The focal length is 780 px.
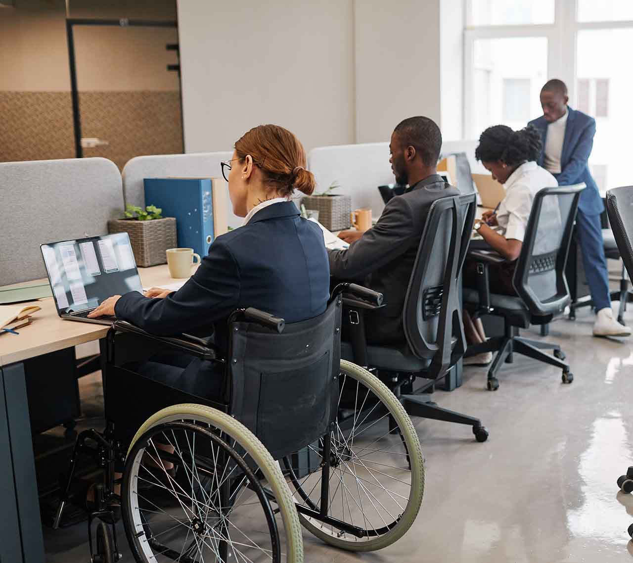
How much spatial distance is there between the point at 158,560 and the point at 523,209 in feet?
6.61

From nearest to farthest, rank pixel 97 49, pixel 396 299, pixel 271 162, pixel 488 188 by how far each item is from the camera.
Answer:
pixel 271 162 < pixel 396 299 < pixel 488 188 < pixel 97 49

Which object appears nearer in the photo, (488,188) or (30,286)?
(30,286)

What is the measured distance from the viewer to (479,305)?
339 centimetres

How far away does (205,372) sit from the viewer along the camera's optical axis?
1.83 meters

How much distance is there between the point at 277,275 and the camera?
1725 mm

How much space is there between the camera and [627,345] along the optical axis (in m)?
4.03

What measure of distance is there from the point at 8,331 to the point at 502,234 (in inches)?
82.0

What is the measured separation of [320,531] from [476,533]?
45 centimetres

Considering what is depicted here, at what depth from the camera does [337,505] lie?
2.39 metres

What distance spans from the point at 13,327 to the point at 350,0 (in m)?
4.20

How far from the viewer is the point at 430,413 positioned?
114 inches

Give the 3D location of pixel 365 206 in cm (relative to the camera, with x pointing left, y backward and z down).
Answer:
(-25, -403, -39)

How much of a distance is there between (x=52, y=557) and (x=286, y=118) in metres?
3.93

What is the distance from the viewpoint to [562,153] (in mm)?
4328

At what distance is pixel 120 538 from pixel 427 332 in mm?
1122

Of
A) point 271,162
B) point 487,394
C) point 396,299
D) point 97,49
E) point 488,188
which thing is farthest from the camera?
point 97,49

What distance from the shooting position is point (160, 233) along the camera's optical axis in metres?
2.86

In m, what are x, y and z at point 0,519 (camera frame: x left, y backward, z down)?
(0.73, -1.81, 0.55)

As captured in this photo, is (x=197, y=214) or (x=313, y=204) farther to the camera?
(x=313, y=204)

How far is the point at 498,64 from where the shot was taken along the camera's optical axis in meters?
5.74

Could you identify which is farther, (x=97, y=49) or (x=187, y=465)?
(x=97, y=49)

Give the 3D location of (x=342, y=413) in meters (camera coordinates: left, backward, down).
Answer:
(-0.10, -3.00, 0.51)
